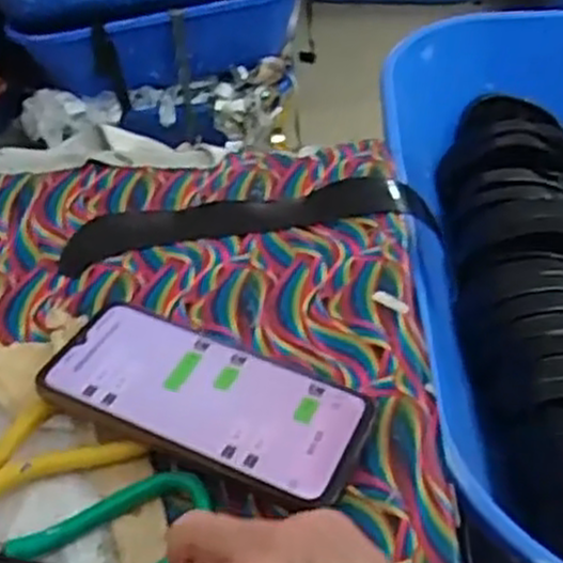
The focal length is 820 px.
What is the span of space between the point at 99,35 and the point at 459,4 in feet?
4.108

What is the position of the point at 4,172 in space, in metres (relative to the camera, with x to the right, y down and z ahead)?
(-0.203, -0.080, 0.594)

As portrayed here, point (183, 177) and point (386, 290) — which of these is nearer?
point (386, 290)

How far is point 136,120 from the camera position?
1.607 metres

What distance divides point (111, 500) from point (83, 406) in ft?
0.160

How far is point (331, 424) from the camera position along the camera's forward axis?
41.2 centimetres

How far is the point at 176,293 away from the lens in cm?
50.0

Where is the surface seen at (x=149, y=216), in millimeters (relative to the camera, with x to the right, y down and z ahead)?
(-88, -44, 545)

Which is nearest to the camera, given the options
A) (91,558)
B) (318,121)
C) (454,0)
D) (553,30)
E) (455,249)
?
(91,558)

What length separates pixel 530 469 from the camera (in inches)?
22.02

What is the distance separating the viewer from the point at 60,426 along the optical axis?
40.7 cm

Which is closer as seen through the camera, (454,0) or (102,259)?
(102,259)

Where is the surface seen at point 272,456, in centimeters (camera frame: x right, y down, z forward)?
(-0.4, 8.2, 39.4)

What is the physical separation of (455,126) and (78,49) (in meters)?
0.957

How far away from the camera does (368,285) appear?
1.618 feet

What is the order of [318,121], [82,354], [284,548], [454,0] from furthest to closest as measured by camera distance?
[454,0] > [318,121] > [82,354] > [284,548]

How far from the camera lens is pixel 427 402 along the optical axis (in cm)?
43.4

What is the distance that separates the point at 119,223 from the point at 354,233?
0.154m

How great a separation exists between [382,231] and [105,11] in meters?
1.205

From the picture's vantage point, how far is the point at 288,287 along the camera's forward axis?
0.499 m

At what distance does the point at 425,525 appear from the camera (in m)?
0.387

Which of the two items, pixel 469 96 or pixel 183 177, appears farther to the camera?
pixel 469 96

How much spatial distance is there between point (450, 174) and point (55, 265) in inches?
17.44
